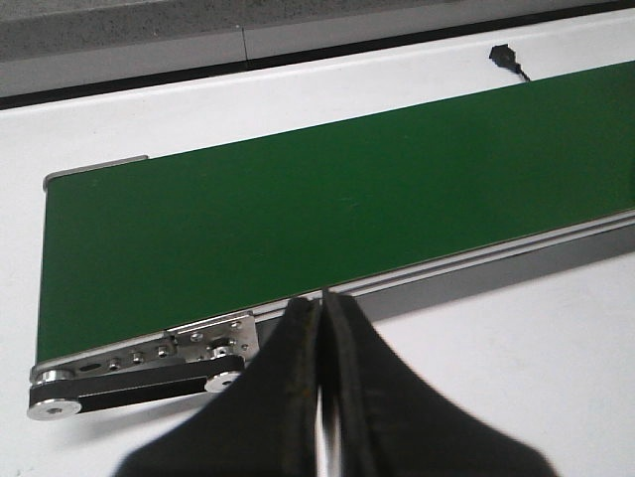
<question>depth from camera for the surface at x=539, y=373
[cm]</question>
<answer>Somewhere near 35.6 centimetres.</answer>
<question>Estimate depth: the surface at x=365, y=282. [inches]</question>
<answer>12.8 inches from the camera.</answer>
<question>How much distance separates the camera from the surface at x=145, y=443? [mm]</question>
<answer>328 millimetres.</answer>
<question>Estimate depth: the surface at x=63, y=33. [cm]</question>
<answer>Somewhere near 48.6 centimetres.</answer>
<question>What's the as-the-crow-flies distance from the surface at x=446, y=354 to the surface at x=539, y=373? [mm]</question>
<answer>Roughly 66 millimetres in a straight line.</answer>
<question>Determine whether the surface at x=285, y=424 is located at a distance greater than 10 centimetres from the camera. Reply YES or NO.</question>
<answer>NO.</answer>
